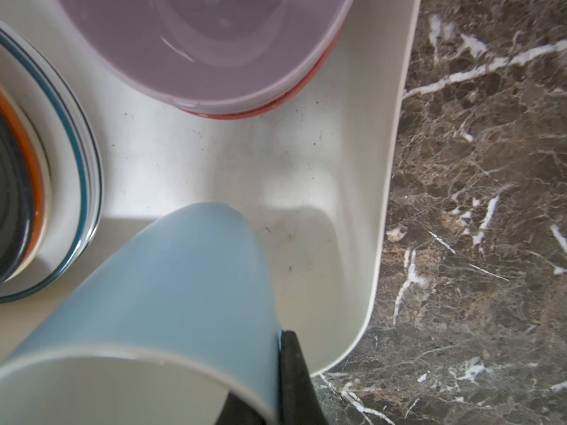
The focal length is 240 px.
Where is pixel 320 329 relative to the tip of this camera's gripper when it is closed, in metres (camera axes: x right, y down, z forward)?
(0.029, 0.021, 0.061)

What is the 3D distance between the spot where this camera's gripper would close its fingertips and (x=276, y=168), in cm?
11.6

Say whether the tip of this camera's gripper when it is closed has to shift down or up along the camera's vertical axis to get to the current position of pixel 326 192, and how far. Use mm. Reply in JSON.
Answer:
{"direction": "up", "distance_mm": 64}

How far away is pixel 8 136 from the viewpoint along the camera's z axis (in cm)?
11.4

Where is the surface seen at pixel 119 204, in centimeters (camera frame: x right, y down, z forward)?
(-12.8, -0.6, 18.0)

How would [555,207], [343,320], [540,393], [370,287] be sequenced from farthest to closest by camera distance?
[540,393] > [555,207] > [343,320] > [370,287]

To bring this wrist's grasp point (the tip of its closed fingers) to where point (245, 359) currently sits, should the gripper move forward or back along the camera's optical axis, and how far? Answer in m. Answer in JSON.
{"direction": "back", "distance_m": 0.029}

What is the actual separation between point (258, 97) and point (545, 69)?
21.0 cm

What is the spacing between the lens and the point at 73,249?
0.499ft

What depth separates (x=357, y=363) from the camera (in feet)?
0.768

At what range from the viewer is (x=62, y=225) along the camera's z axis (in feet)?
0.496

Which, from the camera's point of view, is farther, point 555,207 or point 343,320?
point 555,207

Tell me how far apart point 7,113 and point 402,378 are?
350mm

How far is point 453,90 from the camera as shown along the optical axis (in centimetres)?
17.1

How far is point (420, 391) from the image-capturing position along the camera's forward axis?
0.245m

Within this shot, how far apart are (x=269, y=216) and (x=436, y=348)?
0.198m

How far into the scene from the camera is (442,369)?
23.8cm

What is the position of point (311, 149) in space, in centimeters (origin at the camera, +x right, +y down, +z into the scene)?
(2.0, -4.3, 17.5)

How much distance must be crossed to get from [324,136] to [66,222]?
0.601 ft

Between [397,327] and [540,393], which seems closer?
[397,327]

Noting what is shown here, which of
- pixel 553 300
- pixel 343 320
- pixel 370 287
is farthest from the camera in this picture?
pixel 553 300

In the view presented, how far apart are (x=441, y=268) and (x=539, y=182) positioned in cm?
9.2

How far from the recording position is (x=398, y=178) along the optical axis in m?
0.187

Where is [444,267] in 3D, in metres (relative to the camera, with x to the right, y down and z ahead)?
(0.136, 0.043, 0.208)

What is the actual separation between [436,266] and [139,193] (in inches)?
9.76

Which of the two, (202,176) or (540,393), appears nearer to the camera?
(202,176)

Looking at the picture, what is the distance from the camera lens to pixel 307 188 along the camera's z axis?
0.183 meters
